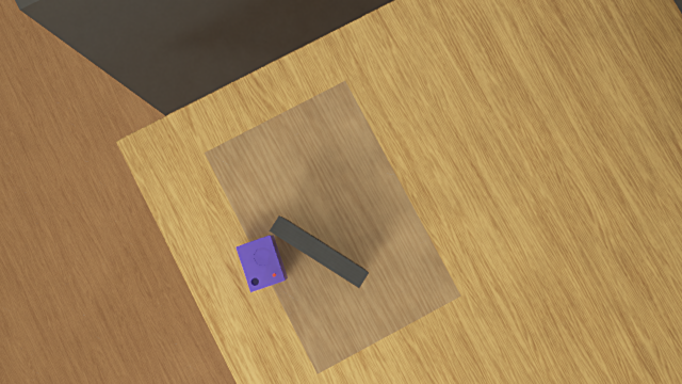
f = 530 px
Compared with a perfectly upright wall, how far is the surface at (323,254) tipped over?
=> 90°
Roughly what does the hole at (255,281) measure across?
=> 1.2 cm
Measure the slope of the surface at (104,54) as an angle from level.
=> 90°
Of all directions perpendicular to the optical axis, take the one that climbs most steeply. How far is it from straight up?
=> 85°
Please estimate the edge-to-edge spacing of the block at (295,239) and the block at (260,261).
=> 0.7 cm
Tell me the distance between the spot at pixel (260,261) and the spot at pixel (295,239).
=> 8.9 cm
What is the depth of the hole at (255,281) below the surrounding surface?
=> 1.4 cm
